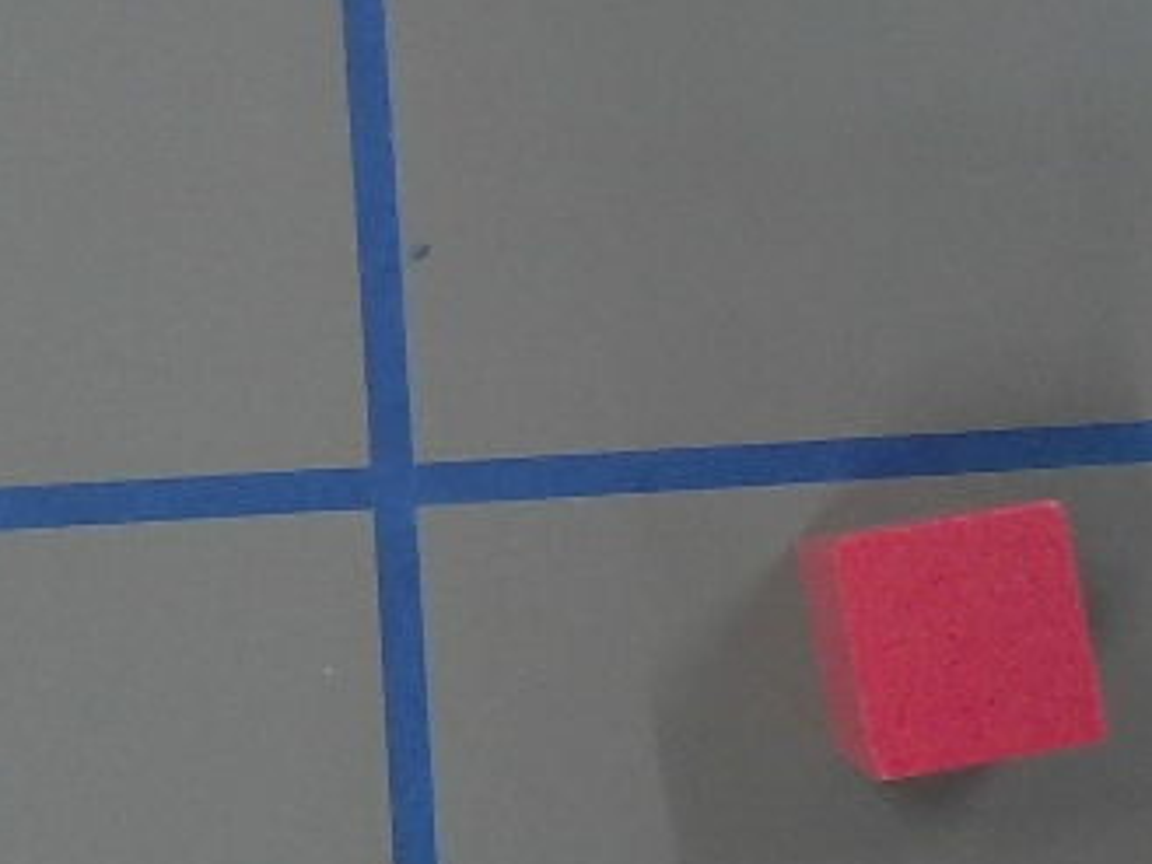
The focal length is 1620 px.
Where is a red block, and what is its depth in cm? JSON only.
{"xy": [954, 638], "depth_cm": 31.6}
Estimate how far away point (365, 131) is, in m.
0.366
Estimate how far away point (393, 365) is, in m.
0.364
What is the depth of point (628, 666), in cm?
36.2
